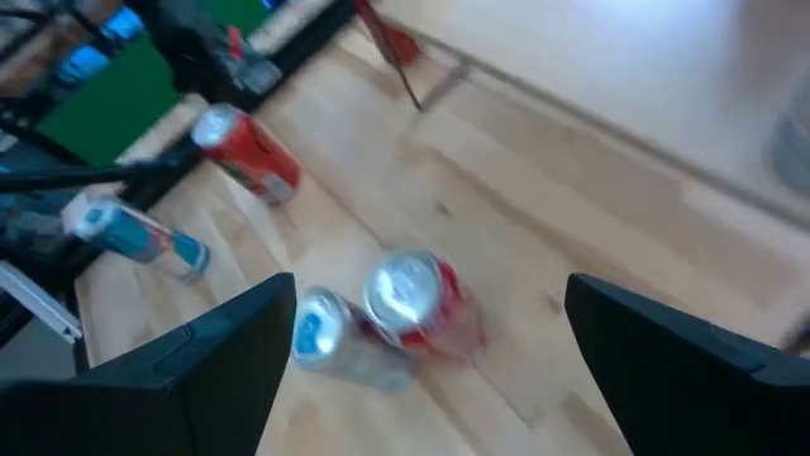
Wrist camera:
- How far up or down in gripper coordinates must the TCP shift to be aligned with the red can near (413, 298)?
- 3.0 inches down
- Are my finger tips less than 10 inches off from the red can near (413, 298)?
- yes
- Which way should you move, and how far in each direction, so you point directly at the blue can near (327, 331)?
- 2.3 inches left, 3.8 inches down
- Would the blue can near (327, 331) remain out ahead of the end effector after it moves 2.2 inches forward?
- yes
